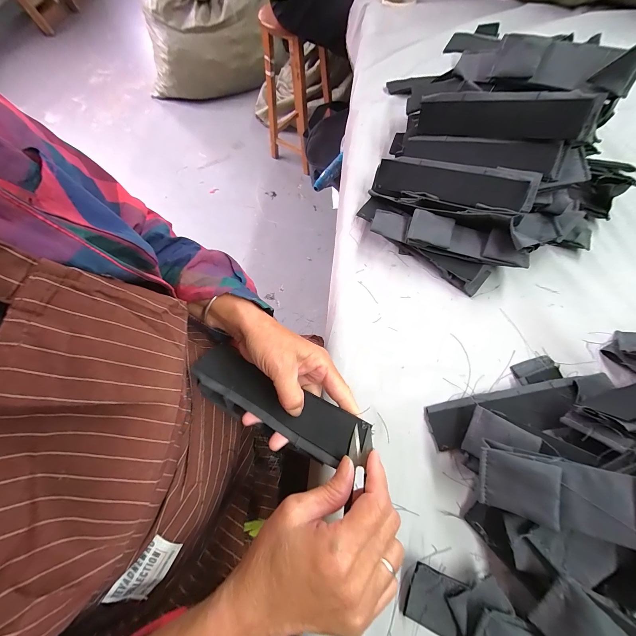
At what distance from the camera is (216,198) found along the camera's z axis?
5.006ft

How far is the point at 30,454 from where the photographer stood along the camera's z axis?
14.0cm

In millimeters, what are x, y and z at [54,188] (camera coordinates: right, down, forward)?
(-155, -76, 158)

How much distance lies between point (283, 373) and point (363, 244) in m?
0.249

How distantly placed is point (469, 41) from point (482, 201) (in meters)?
0.266

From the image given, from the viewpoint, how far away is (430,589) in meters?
0.227

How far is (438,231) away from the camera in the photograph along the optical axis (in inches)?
13.69

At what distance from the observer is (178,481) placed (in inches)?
9.86

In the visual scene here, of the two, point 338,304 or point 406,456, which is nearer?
point 406,456

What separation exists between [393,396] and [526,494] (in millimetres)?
132

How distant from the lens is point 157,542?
24.4cm

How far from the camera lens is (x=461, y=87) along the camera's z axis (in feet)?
1.149

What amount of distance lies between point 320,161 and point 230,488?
94.6cm

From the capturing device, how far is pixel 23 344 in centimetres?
13.0

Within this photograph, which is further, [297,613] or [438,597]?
[438,597]

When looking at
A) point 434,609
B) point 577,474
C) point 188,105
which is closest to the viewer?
point 577,474

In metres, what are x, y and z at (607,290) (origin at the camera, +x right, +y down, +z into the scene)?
(0.389, -0.037, 0.359)

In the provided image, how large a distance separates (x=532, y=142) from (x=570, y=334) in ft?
0.806

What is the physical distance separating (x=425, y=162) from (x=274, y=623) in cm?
47.9

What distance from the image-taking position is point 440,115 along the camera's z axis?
368mm

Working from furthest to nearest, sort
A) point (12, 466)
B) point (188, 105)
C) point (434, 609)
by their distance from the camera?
1. point (188, 105)
2. point (434, 609)
3. point (12, 466)

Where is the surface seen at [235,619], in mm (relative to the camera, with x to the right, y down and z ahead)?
(-52, 191, 169)

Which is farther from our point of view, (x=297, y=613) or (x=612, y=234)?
(x=612, y=234)
